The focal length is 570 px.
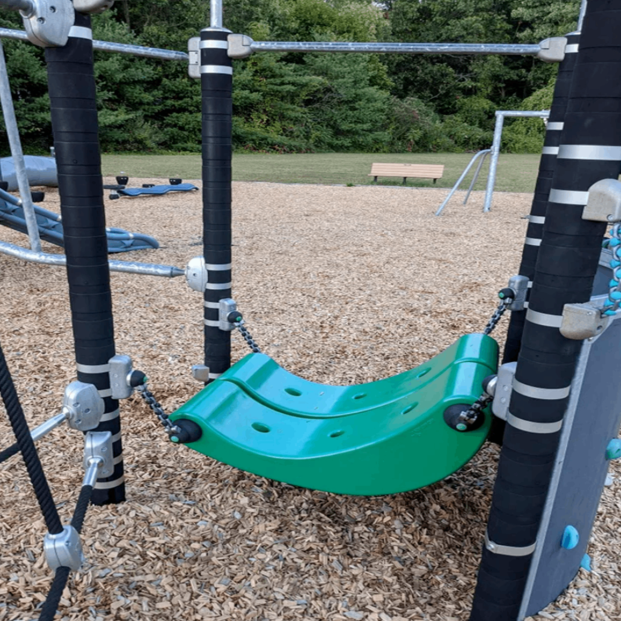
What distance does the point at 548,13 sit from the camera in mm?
31821

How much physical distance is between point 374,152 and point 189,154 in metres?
9.10

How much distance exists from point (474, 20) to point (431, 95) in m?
5.09

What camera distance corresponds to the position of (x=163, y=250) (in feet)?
21.3

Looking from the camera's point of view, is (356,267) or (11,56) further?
(11,56)

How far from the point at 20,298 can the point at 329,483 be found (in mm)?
3745

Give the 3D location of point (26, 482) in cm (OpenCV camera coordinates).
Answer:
(-114, 69, 229)

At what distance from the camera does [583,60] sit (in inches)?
45.1

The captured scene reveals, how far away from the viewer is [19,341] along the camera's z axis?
3826 millimetres

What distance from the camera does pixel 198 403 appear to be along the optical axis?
7.00 feet

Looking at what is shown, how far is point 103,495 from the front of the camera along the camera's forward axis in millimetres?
2067

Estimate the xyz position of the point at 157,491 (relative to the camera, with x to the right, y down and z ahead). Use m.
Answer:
(-0.60, 0.71, 2.23)

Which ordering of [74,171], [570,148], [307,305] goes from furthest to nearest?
[307,305] > [74,171] > [570,148]

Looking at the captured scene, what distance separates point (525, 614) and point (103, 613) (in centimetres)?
122

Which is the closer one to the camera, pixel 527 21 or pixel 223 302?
pixel 223 302

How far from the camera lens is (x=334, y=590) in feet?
5.93

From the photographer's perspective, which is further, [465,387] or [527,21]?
[527,21]

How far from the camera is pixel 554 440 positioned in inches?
54.9

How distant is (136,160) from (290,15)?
16.8 meters

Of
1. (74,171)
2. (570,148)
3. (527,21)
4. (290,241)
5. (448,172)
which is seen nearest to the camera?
(570,148)

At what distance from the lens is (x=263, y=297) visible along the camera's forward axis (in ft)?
16.3

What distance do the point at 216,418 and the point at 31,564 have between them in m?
0.73

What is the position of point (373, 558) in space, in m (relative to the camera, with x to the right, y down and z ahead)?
(0.21, 0.84, 1.95)
